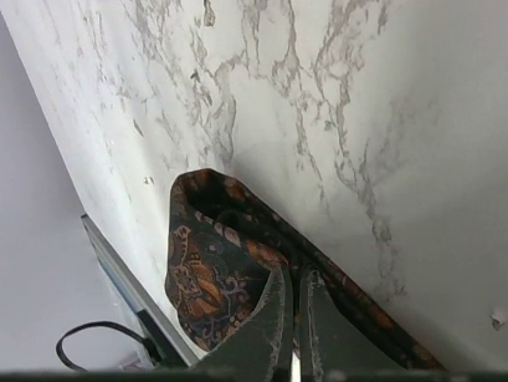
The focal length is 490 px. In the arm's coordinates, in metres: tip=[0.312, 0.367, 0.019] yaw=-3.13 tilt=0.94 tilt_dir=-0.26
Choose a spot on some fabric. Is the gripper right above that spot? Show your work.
Fabric: pixel (229, 237)
Going straight down, the gripper lands at: (318, 269)
Error right in the image ≈ -0.021 m
Error up in the image ≈ 0.009 m
Image right, in the arm's axes = (cos(yaw), sin(yaw)) = (cos(-3.13), sin(-3.13)) = (-1.000, -0.012)
Image up, in the arm's axes = (-sin(yaw), cos(yaw)) = (0.012, -1.000)
Move = error right × image right + error up × image up = -0.021 × (-1.000, -0.012) + 0.009 × (0.012, -1.000) = (0.021, -0.009) m
Target = tip + move = (0.312, 0.367) + (0.021, -0.009) = (0.333, 0.358) m
Length of the move = √(0.021² + (-0.009)²) = 0.023 m
Lined up (within 0.02 m)? 0.023 ≥ 0.02, so no
